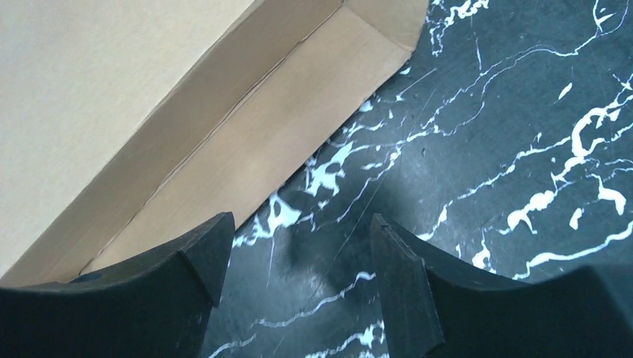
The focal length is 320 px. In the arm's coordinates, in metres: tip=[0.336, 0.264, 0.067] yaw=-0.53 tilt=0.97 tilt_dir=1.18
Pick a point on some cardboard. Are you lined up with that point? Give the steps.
Cardboard: pixel (175, 101)
Where the gripper would land, going straight down: (318, 217)
Error right in the picture: about -0.058 m
Error up in the picture: about 0.057 m
Picture right, in the arm's axes = (cos(yaw), sin(yaw)) = (cos(-0.53), sin(-0.53)) = (0.863, -0.506)
Picture up, in the arm's axes = (-sin(yaw), cos(yaw)) = (0.506, 0.863)
Move = error right * picture right + error up * picture up = -0.058 * (0.863, -0.506) + 0.057 * (0.506, 0.863) = (-0.021, 0.079) m
Goal = tip + move = (0.336, 0.264) + (-0.021, 0.079) = (0.315, 0.343) m
Length of the move = sqrt((-0.021)^2 + 0.079^2) = 0.082 m
Lined up (within 0.02 m)? 0.082 >= 0.02, so no
